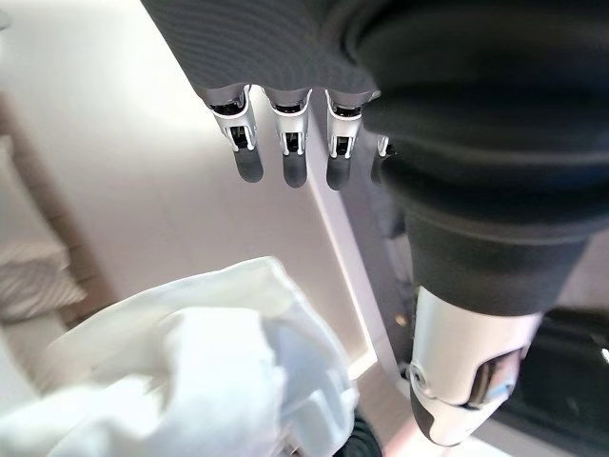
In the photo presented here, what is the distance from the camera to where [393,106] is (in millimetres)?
60

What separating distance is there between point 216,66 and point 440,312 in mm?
90

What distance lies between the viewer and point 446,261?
73mm

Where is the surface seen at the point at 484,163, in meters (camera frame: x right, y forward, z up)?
(0.031, 0.055, 0.015)

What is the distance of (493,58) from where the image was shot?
4.8 centimetres

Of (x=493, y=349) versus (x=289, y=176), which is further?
(x=289, y=176)

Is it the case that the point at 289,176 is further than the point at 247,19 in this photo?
Yes

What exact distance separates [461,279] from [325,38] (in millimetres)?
62

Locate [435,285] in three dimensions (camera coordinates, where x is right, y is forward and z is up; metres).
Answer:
(0.032, 0.078, -0.011)

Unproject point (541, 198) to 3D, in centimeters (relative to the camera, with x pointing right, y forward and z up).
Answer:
(4.1, 5.5, 0.8)

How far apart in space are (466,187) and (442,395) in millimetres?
62

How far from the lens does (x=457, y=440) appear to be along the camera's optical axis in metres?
0.10

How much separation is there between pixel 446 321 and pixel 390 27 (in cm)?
6.8

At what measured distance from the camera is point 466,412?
8.6 centimetres

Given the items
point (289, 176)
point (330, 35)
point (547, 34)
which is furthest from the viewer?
point (289, 176)

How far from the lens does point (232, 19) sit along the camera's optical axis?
0.07 metres

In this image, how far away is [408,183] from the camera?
0.07m

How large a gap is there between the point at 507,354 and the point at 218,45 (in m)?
0.11

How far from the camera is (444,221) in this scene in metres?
0.07

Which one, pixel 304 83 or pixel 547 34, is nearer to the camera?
pixel 547 34

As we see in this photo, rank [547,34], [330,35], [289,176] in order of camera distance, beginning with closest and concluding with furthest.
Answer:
1. [547,34]
2. [330,35]
3. [289,176]

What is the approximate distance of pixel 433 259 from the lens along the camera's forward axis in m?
0.07

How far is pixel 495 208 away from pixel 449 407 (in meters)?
0.06
